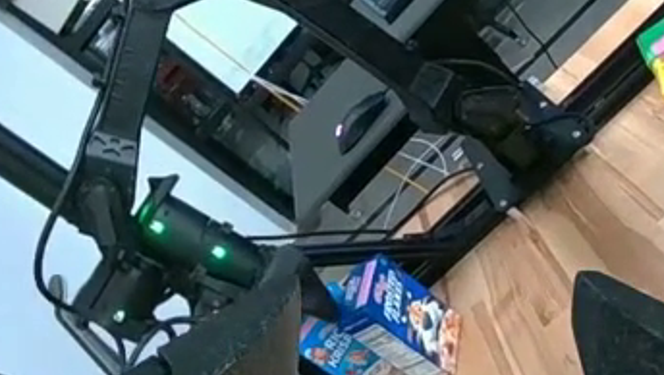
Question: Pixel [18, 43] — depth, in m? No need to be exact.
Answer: 3.54 meters

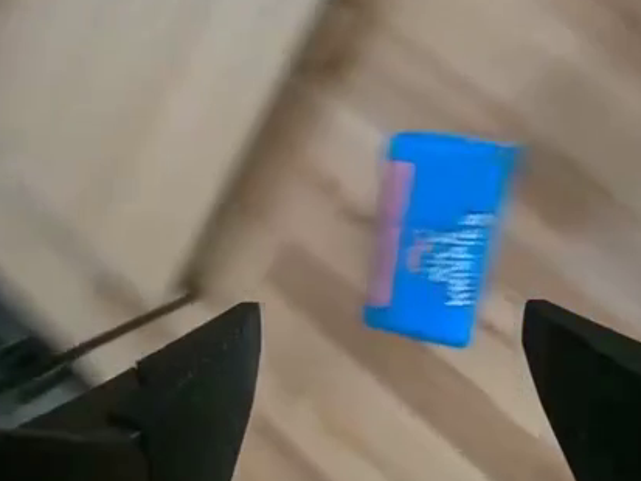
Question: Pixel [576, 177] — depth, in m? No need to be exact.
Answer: 0.26 meters

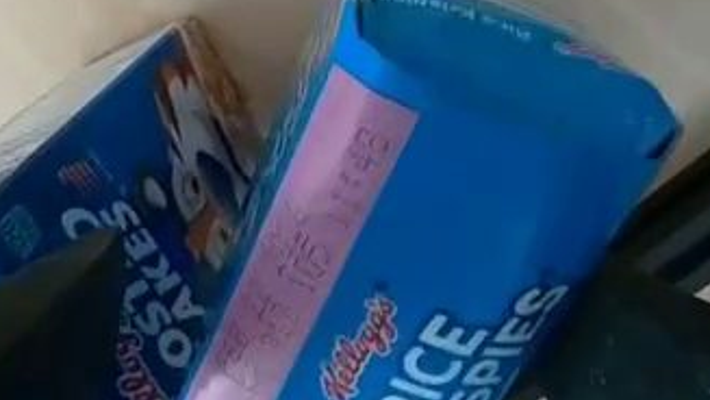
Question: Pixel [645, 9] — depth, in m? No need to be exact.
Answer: 0.19 meters

